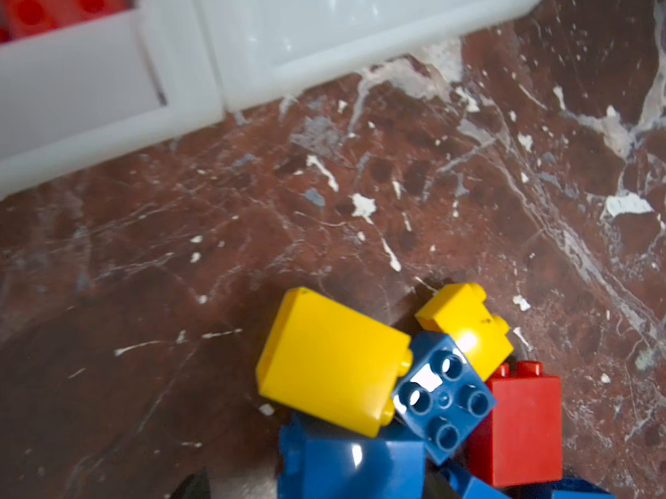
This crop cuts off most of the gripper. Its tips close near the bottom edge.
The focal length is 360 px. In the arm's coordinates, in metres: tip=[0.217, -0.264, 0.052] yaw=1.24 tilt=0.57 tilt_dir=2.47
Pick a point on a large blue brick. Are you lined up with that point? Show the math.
Large blue brick: pixel (354, 491)
Going straight down, the gripper lands at: (306, 475)
Offset right in the picture ≈ 0.015 m
Offset up in the picture ≈ -0.006 m
Picture right, in the arm's axes = (cos(yaw), sin(yaw)) = (cos(1.24), sin(1.24)) = (0.325, 0.946)
Picture up, in the arm's axes = (-sin(yaw), cos(yaw)) = (-0.946, 0.325)
Move = offset right × picture right + offset up × picture up = 0.015 × (0.325, 0.946) + (-0.006) × (-0.946, 0.325) = (0.011, 0.012) m
Goal = tip + move = (0.217, -0.264) + (0.011, 0.012) = (0.228, -0.252) m
Distance to move = √(0.011² + 0.012²) = 0.016 m
Lined up (within 0.02 m)? 0.016 < 0.02, so yes
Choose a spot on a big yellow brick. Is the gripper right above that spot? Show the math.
Big yellow brick: pixel (331, 366)
Going straight down, the gripper lands at: (306, 475)
Offset right in the picture ≈ 0.007 m
Offset up in the picture ≈ 0.030 m
Picture right, in the arm's axes = (cos(yaw), sin(yaw)) = (cos(1.24), sin(1.24)) = (0.325, 0.946)
Picture up, in the arm's axes = (-sin(yaw), cos(yaw)) = (-0.946, 0.325)
Move = offset right × picture right + offset up × picture up = 0.007 × (0.325, 0.946) + 0.030 × (-0.946, 0.325) = (-0.026, 0.016) m
Goal = tip + move = (0.217, -0.264) + (-0.026, 0.016) = (0.191, -0.248) m
Distance to move = √((-0.026)² + 0.016²) = 0.031 m
Lined up (within 0.02 m)? 0.031 ≥ 0.02, so no
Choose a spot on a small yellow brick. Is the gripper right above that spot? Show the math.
Small yellow brick: pixel (465, 322)
Going straight down, the gripper lands at: (306, 475)
Offset right in the picture ≈ 0.063 m
Offset up in the picture ≈ 0.042 m
Picture right, in the arm's axes = (cos(yaw), sin(yaw)) = (cos(1.24), sin(1.24)) = (0.325, 0.946)
Picture up, in the arm's axes = (-sin(yaw), cos(yaw)) = (-0.946, 0.325)
Move = offset right × picture right + offset up × picture up = 0.063 × (0.325, 0.946) + 0.042 × (-0.946, 0.325) = (-0.019, 0.073) m
Goal = tip + move = (0.217, -0.264) + (-0.019, 0.073) = (0.198, -0.191) m
Distance to move = √((-0.019)² + 0.073²) = 0.075 m
Lined up (within 0.02 m)? 0.075 ≥ 0.02, so no
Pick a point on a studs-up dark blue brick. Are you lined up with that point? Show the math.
Studs-up dark blue brick: pixel (440, 396)
Going straight down, the gripper lands at: (306, 475)
Offset right in the picture ≈ 0.051 m
Offset up in the picture ≈ 0.017 m
Picture right, in the arm's axes = (cos(yaw), sin(yaw)) = (cos(1.24), sin(1.24)) = (0.325, 0.946)
Picture up, in the arm's axes = (-sin(yaw), cos(yaw)) = (-0.946, 0.325)
Move = offset right × picture right + offset up × picture up = 0.051 × (0.325, 0.946) + 0.017 × (-0.946, 0.325) = (0.000, 0.054) m
Goal = tip + move = (0.217, -0.264) + (0.000, 0.054) = (0.217, -0.210) m
Distance to move = √(0.000² + 0.054²) = 0.054 m
Lined up (within 0.02 m)? 0.054 ≥ 0.02, so no
